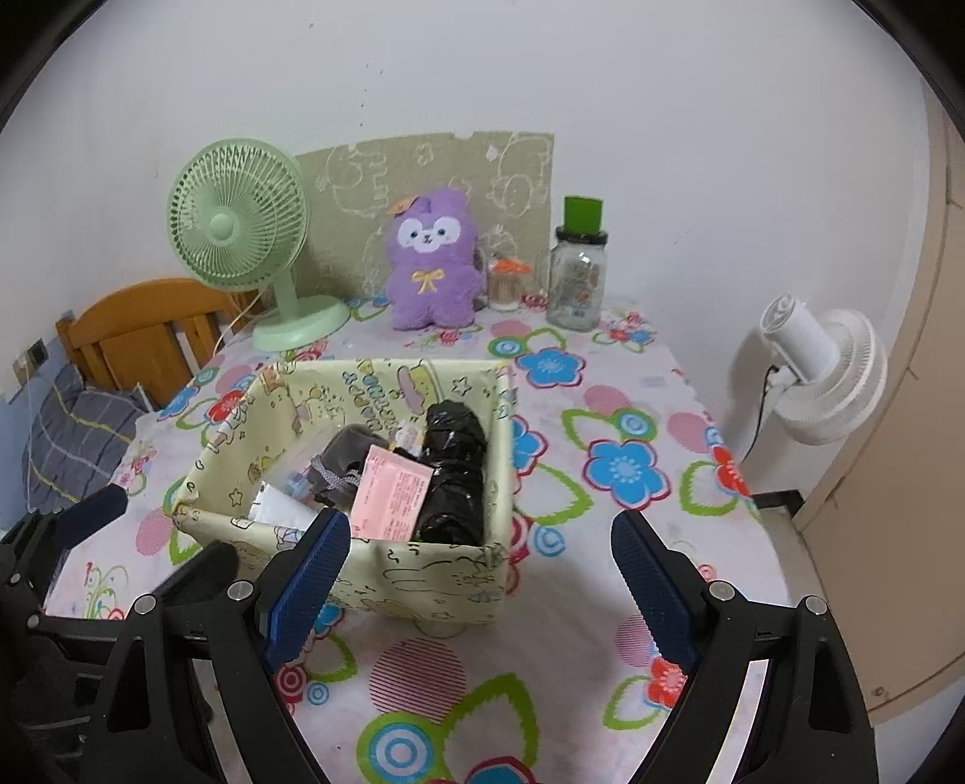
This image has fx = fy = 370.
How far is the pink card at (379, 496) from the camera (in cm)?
21.9
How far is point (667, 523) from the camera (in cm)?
26.1
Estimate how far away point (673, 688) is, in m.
0.16
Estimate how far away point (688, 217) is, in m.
0.51
